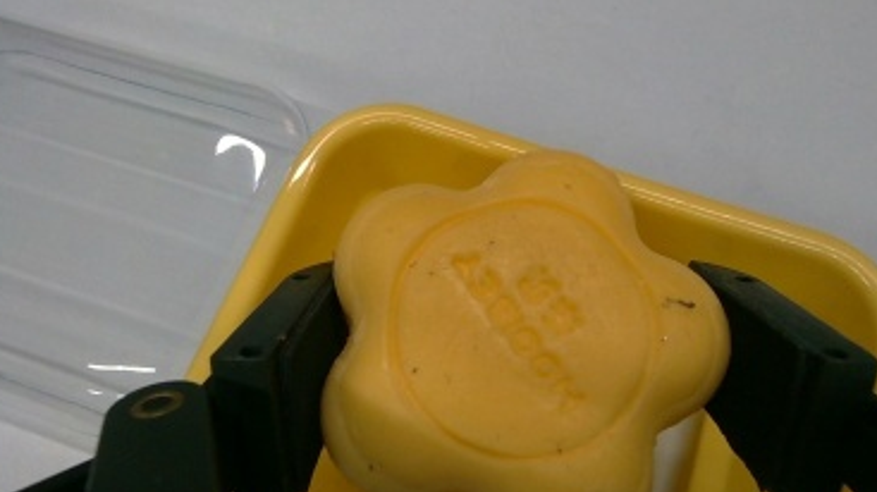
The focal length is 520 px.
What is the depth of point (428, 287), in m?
0.069
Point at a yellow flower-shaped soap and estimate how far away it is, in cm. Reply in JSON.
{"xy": [519, 342], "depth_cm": 6.6}
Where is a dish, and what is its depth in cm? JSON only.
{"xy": [847, 287], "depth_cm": 10.5}
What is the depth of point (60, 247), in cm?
14.7
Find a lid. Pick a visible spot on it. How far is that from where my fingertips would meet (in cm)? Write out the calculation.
Where the fingertips would meet: pixel (511, 307), depth ≈ 11.2 cm
Lid: pixel (118, 230), depth ≈ 14.8 cm
Ahead = object depth − fingertip depth = 14.8 − 11.2 = 3.6 cm
Right of the fingertips ≈ -11.0 cm
Down from the fingertips ≈ -2.0 cm
Total distance = √(ahead² + right² + down²) = √(3.6² + (-11.0)² + (-2.0)²) = 11.7 cm
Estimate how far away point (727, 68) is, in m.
0.159
